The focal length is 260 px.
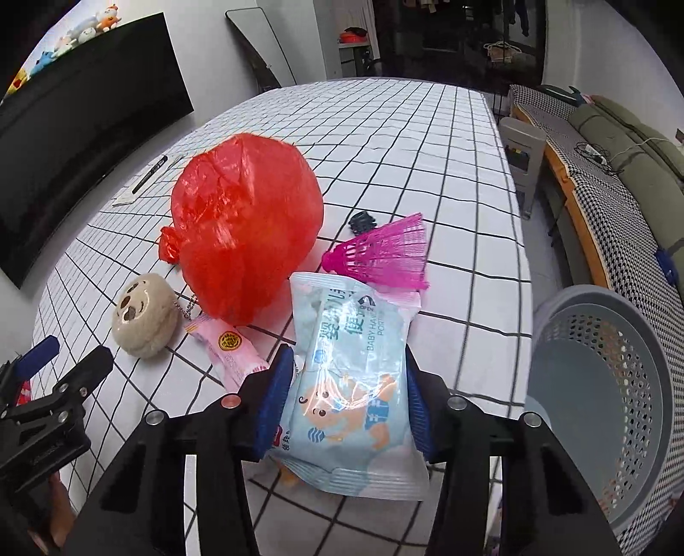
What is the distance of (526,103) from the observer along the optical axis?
150.7 centimetres

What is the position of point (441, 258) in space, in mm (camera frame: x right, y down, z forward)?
(77, -26, 195)

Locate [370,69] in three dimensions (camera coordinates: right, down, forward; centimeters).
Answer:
(32.8, -265.9, 230.1)

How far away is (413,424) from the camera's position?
8.4 centimetres

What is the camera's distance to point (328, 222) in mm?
235

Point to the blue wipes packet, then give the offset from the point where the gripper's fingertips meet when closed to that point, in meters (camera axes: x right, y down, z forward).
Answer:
(349, 384), offset (0.001, -0.001, -0.031)

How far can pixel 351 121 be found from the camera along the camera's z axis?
1.331 ft

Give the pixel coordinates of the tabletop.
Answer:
[427,140]

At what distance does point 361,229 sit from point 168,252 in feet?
0.482

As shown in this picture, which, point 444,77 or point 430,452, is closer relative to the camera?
point 430,452

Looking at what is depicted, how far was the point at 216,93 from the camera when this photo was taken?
4.315 ft

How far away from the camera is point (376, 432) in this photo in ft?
0.284

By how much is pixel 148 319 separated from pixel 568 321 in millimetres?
403

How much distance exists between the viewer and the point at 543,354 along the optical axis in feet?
0.853

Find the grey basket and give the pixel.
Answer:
(607, 384)

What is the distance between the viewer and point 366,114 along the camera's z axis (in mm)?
423

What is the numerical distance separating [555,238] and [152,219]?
1.670 m

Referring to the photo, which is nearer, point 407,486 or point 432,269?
point 407,486

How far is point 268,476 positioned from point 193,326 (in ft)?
0.373
